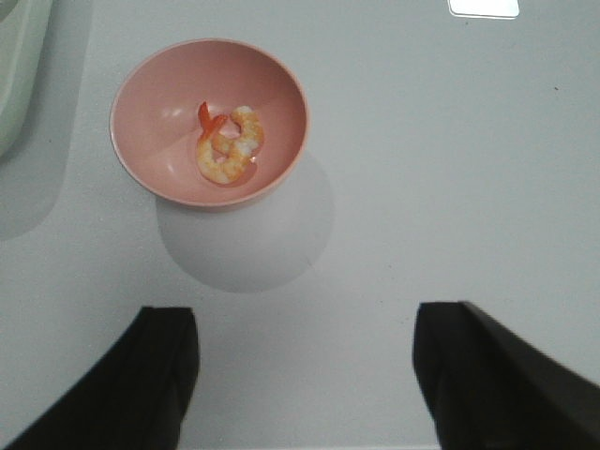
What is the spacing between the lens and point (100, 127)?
14.82 inches

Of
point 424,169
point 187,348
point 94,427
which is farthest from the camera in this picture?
point 424,169

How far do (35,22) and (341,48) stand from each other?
0.249 metres

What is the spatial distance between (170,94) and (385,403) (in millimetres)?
272

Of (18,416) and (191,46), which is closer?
(18,416)

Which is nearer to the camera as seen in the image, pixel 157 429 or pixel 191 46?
pixel 157 429

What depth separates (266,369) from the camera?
31.6cm

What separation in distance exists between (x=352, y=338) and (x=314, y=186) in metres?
0.121

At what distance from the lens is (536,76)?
1.401 ft

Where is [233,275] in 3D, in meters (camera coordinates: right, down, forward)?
(-0.047, 0.045, 0.339)

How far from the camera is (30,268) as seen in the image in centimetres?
33.0

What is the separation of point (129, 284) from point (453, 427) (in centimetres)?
28.2

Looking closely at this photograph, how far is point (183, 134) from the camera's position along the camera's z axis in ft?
1.194

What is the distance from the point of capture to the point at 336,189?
0.370m

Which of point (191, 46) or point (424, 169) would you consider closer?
point (191, 46)

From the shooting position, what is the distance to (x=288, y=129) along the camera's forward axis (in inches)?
13.64

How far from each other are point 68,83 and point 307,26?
0.704 feet

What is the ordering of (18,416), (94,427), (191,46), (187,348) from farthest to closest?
(191,46)
(18,416)
(187,348)
(94,427)

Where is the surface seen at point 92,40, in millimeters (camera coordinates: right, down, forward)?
(-179, -151, 407)

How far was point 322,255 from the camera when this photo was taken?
0.349 m

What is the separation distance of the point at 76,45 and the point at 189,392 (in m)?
0.389

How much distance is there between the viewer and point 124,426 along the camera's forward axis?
0.075 m

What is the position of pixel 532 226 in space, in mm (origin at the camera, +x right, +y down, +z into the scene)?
(187, 10, 370)
